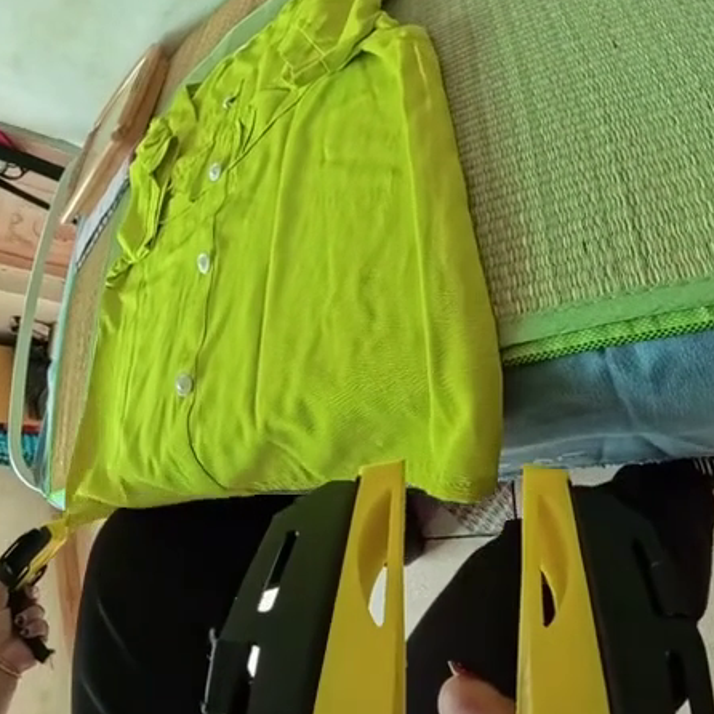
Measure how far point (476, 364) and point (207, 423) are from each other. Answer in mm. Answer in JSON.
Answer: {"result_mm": 242}
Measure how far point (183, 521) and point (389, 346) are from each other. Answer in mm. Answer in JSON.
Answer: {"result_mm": 354}
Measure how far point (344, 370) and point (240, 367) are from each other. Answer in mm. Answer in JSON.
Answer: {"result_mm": 111}
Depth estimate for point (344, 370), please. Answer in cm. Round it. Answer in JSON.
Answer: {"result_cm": 27}
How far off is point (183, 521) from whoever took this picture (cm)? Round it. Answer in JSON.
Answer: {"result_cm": 47}
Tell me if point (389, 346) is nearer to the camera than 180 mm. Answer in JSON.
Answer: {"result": false}
